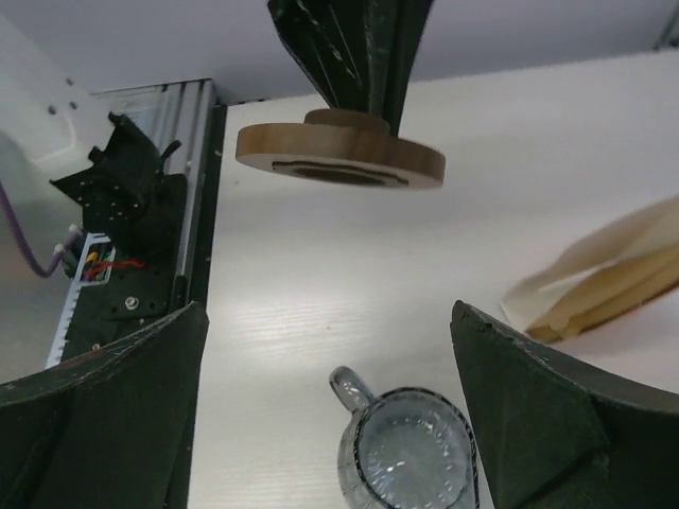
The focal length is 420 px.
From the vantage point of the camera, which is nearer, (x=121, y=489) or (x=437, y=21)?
(x=121, y=489)

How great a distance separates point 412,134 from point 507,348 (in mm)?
486

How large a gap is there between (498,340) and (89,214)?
395 millimetres

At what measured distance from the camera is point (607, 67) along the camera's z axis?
0.588 metres

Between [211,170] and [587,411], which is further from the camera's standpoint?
[211,170]

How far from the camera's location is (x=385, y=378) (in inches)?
14.89

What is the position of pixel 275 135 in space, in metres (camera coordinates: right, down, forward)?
(-0.025, -0.048, 0.163)

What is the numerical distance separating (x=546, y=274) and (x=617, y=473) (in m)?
0.344

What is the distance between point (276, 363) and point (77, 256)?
0.928ft

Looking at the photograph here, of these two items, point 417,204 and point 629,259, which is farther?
point 417,204

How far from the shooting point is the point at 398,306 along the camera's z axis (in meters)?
0.415

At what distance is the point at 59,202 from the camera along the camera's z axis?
53.6 centimetres

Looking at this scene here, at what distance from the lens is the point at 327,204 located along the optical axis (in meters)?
0.495

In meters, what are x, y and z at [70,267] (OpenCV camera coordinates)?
(-0.310, 0.011, 0.475)

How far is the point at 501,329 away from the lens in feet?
0.380

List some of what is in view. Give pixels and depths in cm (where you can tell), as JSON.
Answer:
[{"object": "jug", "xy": [408, 457], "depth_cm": 33.6}, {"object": "ring", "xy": [340, 154]}]

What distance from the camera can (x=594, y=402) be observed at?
0.069m

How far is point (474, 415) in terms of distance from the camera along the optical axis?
125 mm
